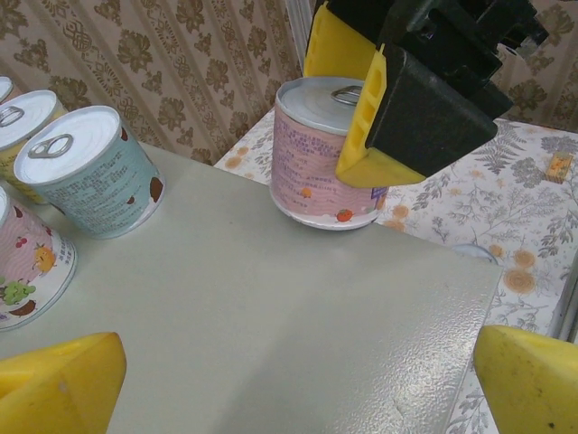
If a hook dragged the teal can at x=85, y=163 horizontally until it lined up with the picture's centre, would it move right or left? Answer in JSON.
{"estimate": "right"}

If the teal can at x=85, y=163 and the pink fruit-print can at x=316, y=106 were packed into a tray keeping their left-to-right order from the photo, which end would the teal can at x=85, y=163 go in, left or right? Answer in JSON.
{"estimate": "left"}

